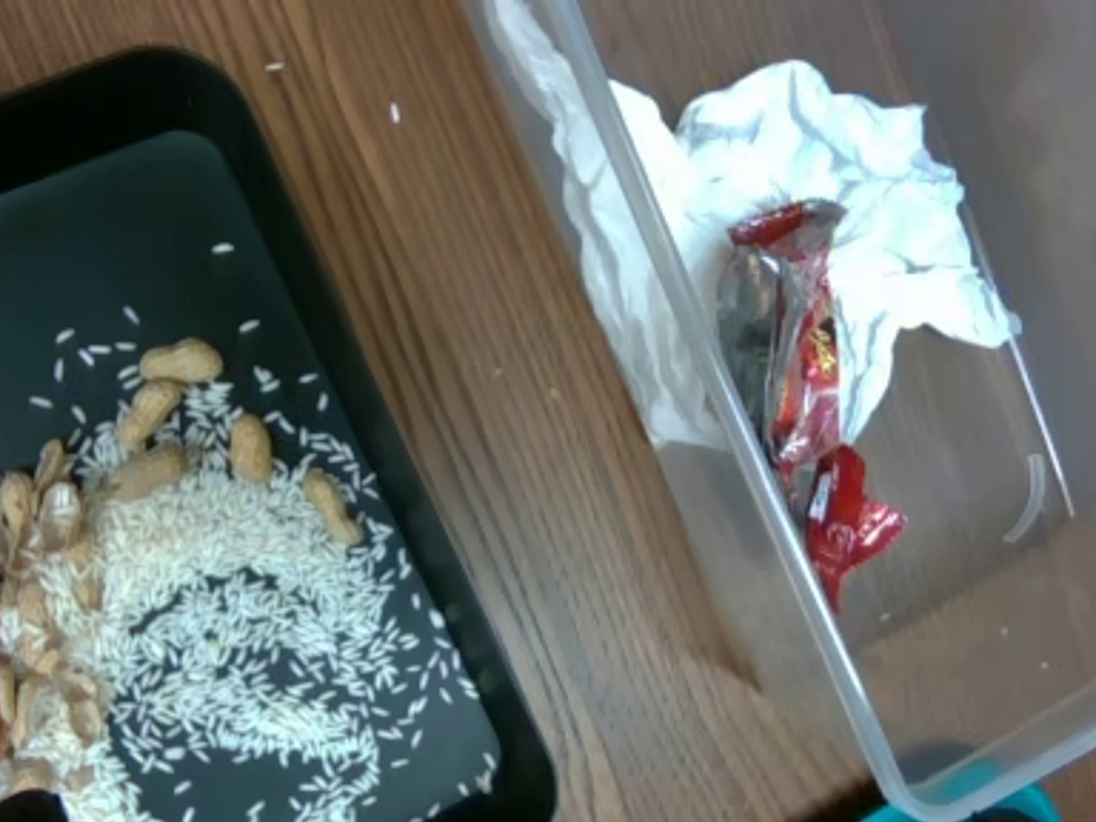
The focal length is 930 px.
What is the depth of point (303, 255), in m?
0.298
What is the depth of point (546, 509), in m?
0.340
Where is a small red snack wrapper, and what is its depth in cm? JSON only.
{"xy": [849, 529], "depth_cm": 31.7}
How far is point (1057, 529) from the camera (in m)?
0.393
